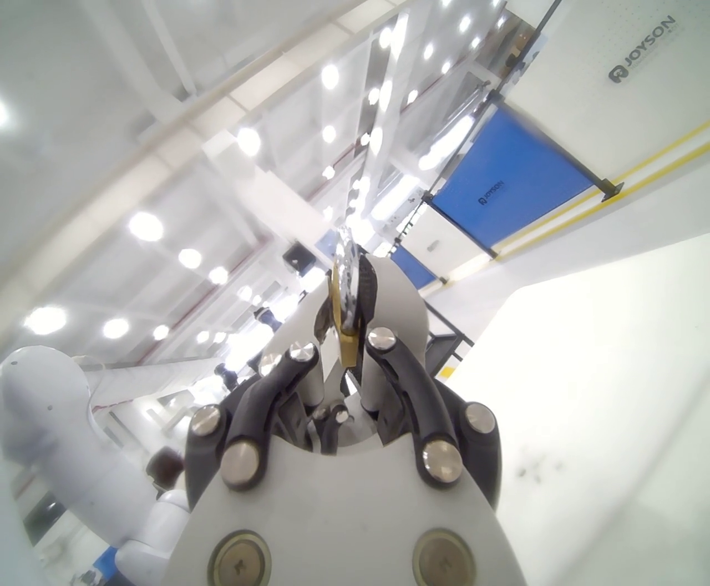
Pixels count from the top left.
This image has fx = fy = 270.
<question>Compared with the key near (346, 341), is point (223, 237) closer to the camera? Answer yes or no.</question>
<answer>no</answer>
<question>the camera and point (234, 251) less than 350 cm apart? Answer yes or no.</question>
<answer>no</answer>
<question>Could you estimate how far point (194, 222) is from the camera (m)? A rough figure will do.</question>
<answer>3.41</answer>
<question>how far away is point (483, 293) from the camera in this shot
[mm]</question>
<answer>2663</answer>
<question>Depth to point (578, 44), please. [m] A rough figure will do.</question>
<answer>1.37</answer>
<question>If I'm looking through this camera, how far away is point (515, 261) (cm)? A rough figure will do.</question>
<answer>252</answer>
